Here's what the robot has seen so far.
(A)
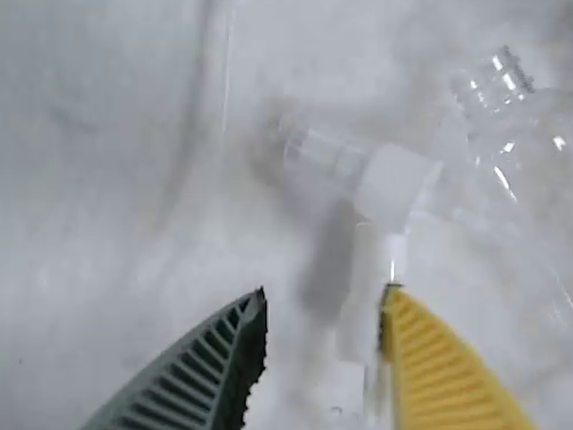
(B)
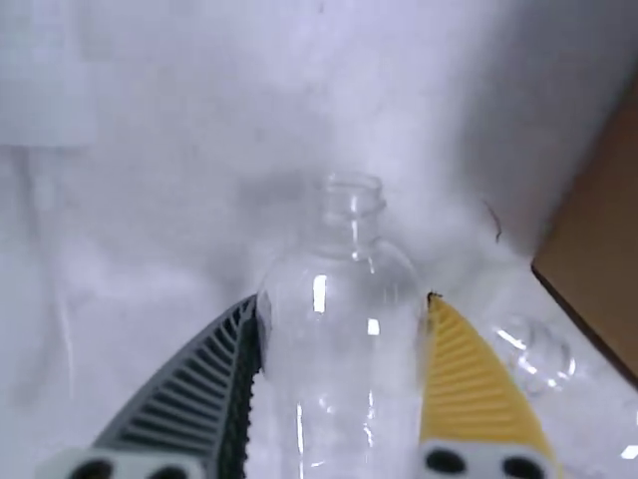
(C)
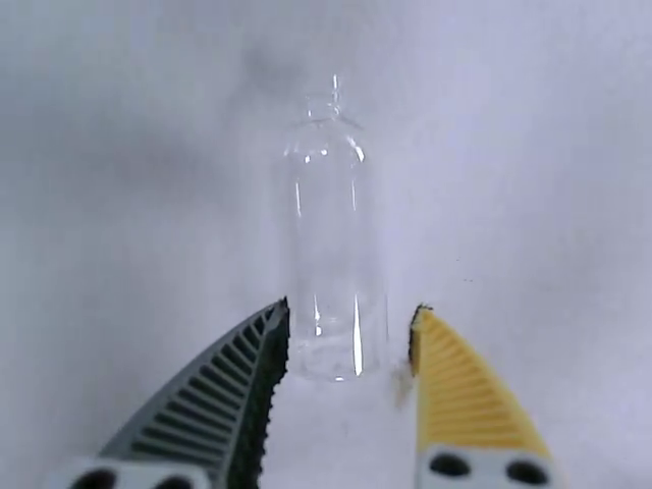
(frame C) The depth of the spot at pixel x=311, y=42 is 8 inches.
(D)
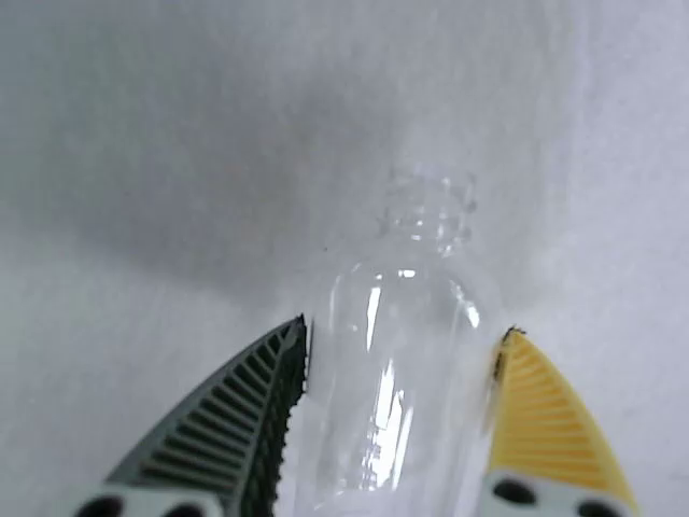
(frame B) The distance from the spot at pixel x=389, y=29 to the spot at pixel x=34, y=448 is 7 inches.
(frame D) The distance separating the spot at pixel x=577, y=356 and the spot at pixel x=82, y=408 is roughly 6 inches.
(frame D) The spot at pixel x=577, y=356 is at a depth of 6 inches.
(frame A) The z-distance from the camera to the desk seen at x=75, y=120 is 6 inches.
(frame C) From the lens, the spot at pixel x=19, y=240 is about 7 inches away.
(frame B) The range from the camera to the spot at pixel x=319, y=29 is 4 inches.
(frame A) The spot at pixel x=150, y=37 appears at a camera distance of 6 inches.
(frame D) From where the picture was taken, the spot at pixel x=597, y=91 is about 5 inches away.
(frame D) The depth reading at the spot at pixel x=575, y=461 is 3 inches.
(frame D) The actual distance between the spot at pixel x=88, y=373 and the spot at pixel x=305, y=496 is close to 3 inches.
